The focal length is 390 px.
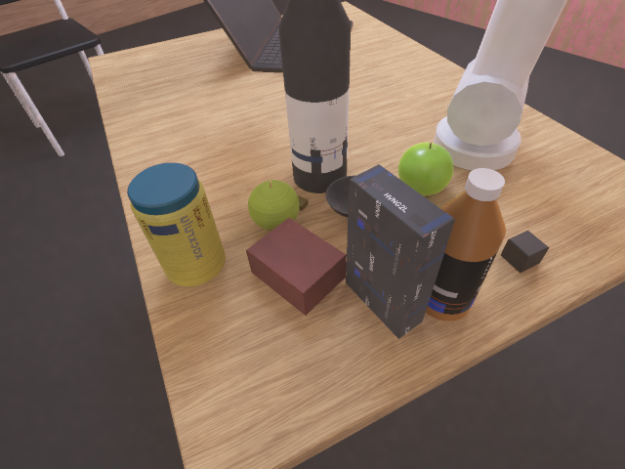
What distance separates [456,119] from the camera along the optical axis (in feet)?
1.97

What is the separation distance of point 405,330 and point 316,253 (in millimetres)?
135

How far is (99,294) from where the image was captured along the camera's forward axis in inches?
55.44

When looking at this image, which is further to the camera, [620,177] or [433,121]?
[433,121]

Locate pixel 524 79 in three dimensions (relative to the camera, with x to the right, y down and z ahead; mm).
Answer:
(299, -218, 554)

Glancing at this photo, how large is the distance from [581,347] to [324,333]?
3.680 ft

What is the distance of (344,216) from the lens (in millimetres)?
563

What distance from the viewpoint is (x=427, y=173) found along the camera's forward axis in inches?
21.76

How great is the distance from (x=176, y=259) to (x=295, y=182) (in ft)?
0.81

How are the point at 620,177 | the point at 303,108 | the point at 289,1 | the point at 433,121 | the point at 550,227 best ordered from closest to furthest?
the point at 289,1 < the point at 303,108 < the point at 550,227 < the point at 620,177 < the point at 433,121

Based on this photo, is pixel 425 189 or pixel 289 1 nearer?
pixel 289 1

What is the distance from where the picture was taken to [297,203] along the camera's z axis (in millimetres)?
544

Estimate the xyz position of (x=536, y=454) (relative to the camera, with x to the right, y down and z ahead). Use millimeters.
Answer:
(576, 566, 1010)

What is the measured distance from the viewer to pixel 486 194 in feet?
1.11

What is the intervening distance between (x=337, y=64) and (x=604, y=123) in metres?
2.12

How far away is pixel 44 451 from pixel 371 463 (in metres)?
0.88

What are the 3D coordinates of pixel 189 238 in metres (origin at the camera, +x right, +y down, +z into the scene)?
(-0.138, 0.005, 0.443)

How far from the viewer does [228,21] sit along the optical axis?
863mm

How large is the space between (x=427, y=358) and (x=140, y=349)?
3.588ft

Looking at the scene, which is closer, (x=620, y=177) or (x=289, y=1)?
(x=289, y=1)

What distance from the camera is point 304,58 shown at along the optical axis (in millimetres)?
465

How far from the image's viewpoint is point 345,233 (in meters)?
0.56

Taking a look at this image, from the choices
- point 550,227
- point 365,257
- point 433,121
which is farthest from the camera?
point 433,121
